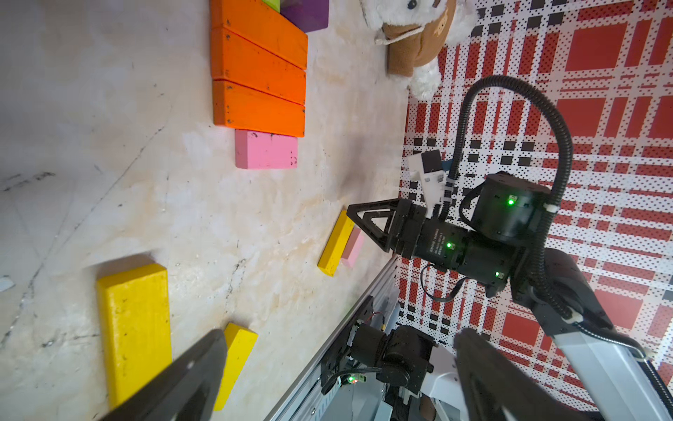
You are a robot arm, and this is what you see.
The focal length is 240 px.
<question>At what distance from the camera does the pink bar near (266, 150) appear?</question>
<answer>The depth is 20.6 cm.</answer>
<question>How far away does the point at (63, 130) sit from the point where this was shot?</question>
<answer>Approximately 11.3 cm.</answer>
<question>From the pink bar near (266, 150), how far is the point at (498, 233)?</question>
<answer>Around 25.3 cm, point to point.</answer>
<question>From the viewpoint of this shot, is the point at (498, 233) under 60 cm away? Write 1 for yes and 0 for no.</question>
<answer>1</answer>
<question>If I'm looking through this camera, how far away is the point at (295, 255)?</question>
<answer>Depth: 28.8 cm.</answer>
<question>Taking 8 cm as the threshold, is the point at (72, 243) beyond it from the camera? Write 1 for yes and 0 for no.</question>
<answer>1</answer>
